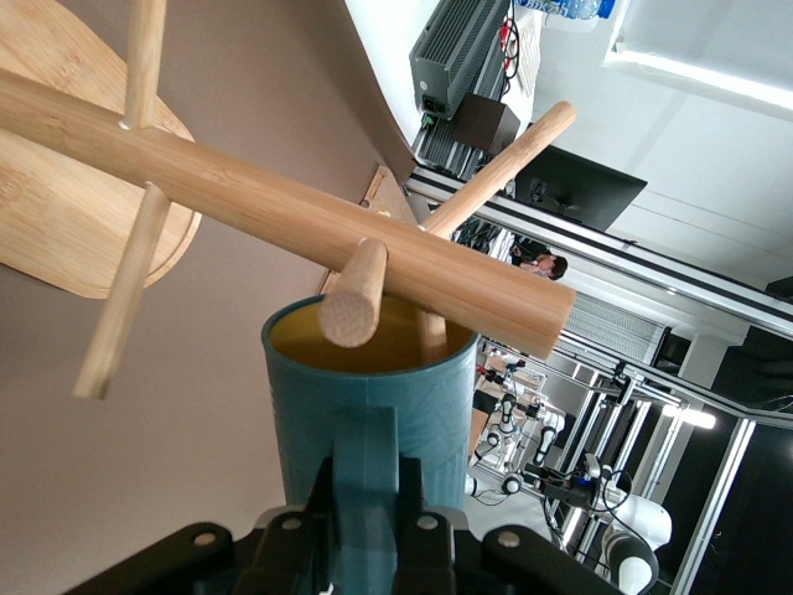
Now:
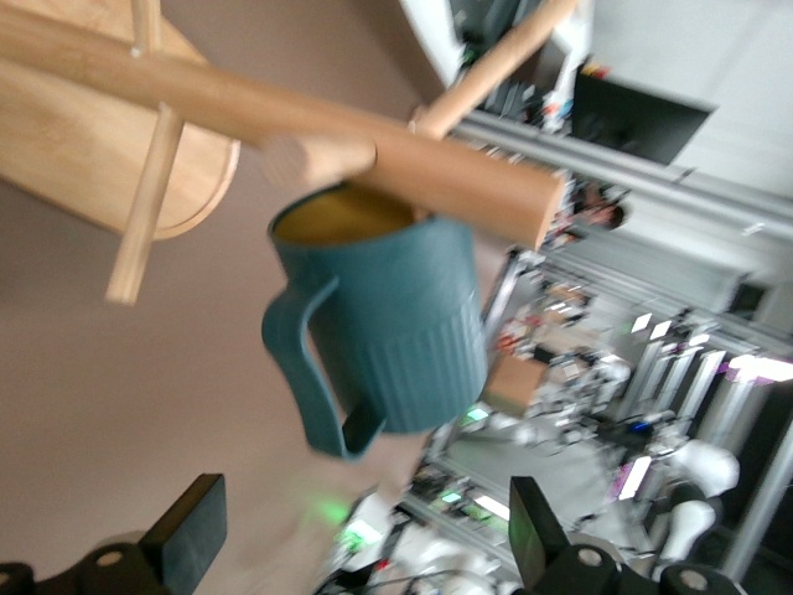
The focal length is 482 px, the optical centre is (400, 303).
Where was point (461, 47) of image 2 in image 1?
[422, 112]
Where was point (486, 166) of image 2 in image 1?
[502, 277]
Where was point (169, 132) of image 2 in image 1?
[156, 208]
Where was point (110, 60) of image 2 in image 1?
[94, 131]
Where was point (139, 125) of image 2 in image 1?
[102, 183]
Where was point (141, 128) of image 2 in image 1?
[105, 187]
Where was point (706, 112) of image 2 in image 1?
[638, 185]
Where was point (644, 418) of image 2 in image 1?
[586, 473]
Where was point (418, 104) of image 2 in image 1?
[380, 163]
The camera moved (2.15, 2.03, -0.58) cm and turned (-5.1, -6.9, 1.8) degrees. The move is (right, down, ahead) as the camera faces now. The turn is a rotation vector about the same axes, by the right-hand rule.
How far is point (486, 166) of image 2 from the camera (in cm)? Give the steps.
In image 1: (502, 277)
Lens distortion: small
Without the rotation = (502, 277) rotated by (5.1, 6.9, -1.8) degrees = (564, 228)
Disparity in x = 564 − 486 = 78 px
Pixels from centre = 564 − 400 = 164 px
Depth = (focal length × move right − pixels from centre × move ahead) ÷ disparity = (482 × 2.15 − 164 × (-0.58)) ÷ 78 = (1036.3 − (-95.12)) ÷ 78 = 1131.42 ÷ 78 = 14.5 cm
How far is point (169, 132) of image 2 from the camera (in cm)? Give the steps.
In image 1: (156, 208)
Lens distortion: small
Without the rotation = (156, 208) rotated by (5.1, 6.9, -1.8) degrees = (218, 175)
Disparity in x = 218 − 169 = 49 px
Pixels from centre = 218 − 400 = -182 px
Depth = (focal length × move right − pixels from centre × move ahead) ÷ disparity = (482 × 2.15 − (-182) × (-0.58)) ÷ 49 = (1036.3 − 105.56) ÷ 49 = 930.74 ÷ 49 = 19.0 cm
